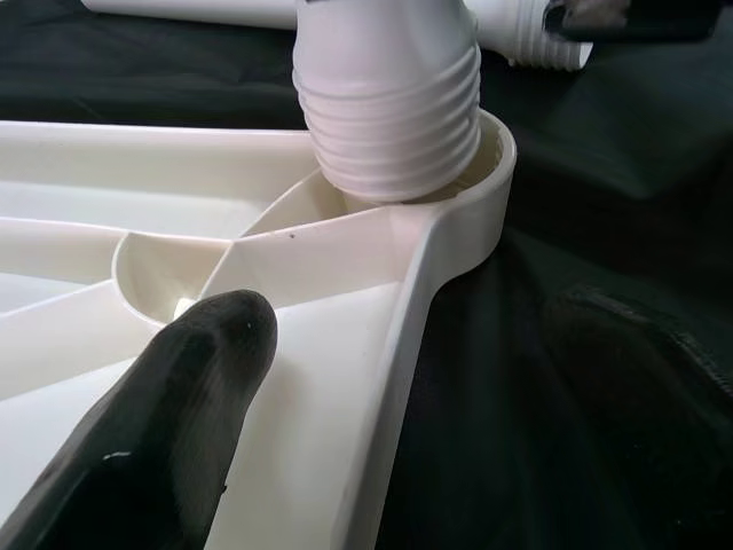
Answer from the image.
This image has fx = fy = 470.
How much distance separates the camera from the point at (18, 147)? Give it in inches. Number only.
7.8
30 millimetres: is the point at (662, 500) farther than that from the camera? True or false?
true
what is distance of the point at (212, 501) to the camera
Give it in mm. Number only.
71
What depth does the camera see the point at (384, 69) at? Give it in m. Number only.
0.099
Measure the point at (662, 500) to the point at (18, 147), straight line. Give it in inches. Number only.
9.9
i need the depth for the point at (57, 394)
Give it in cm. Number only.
13.7
